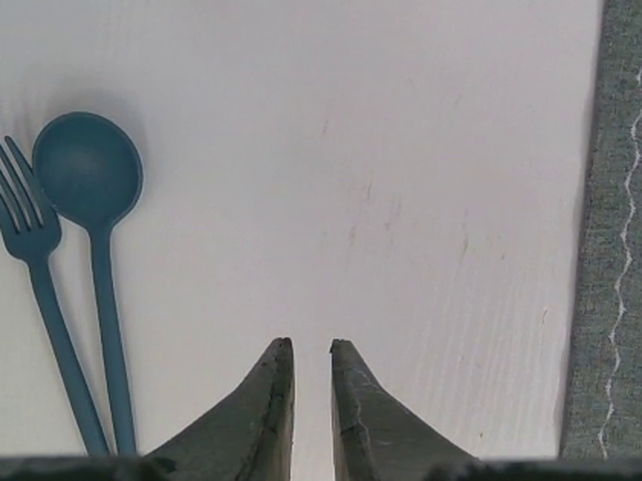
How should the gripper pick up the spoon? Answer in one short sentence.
Close the jaws across its thin handle and lift it gently.
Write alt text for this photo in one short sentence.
Two dark gripper fingers over a scuffed white surface with a teal fork and spoon on the left.
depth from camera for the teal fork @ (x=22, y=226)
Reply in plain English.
Maybe 239 millimetres.
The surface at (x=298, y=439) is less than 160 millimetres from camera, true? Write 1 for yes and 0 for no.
0
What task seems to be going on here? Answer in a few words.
Possibly picking up or arranging utensils
